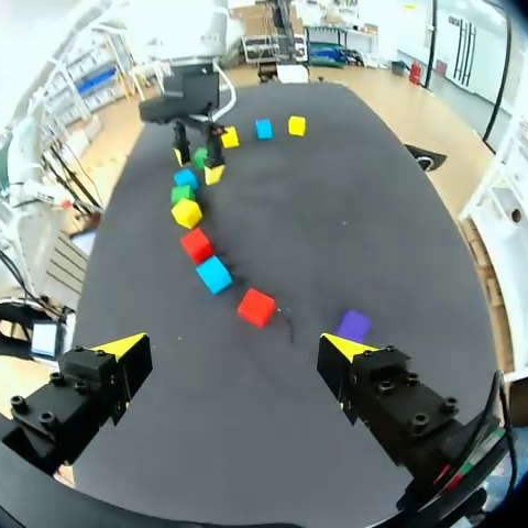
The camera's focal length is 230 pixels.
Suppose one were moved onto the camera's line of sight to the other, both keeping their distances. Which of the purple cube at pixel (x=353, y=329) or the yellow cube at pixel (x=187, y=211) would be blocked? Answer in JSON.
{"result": "the yellow cube"}

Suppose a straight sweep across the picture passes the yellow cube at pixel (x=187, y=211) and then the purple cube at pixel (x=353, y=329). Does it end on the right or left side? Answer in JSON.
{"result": "right"}

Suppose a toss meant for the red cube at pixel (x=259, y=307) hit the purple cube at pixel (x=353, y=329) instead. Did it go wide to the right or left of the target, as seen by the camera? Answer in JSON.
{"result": "right"}

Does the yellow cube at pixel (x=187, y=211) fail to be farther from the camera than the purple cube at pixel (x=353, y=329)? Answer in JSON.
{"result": "no"}

